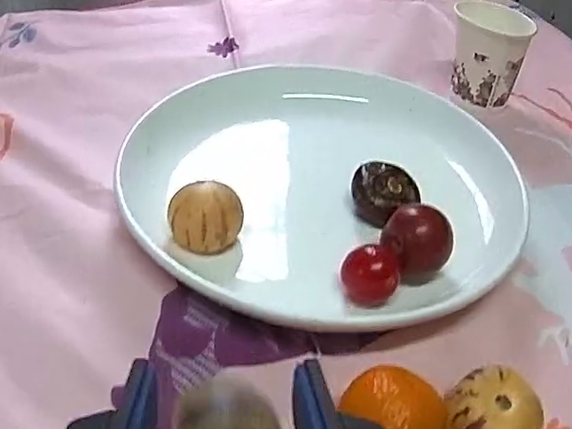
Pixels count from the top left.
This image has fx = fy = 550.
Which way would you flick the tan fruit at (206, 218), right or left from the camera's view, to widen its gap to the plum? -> left
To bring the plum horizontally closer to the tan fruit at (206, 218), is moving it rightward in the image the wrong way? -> yes
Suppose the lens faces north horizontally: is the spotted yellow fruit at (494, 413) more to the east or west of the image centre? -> east
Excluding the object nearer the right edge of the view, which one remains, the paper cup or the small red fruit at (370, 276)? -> the small red fruit
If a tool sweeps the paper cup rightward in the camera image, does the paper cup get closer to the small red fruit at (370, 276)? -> no
